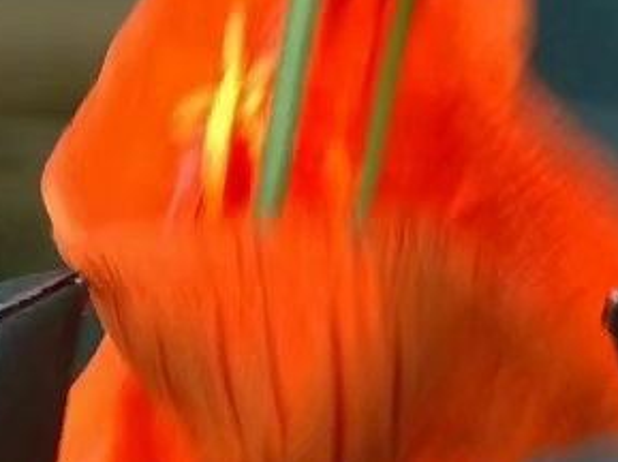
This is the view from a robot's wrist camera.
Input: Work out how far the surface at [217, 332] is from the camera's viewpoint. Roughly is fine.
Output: 10 cm
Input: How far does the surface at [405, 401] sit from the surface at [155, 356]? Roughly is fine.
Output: 3 cm
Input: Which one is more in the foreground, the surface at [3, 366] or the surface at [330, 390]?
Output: the surface at [3, 366]
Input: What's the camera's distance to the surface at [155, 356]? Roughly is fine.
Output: 10 cm
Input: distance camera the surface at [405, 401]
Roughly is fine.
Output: 10 cm
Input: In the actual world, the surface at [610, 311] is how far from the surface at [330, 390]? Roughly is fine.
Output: 3 cm
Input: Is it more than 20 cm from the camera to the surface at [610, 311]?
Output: no
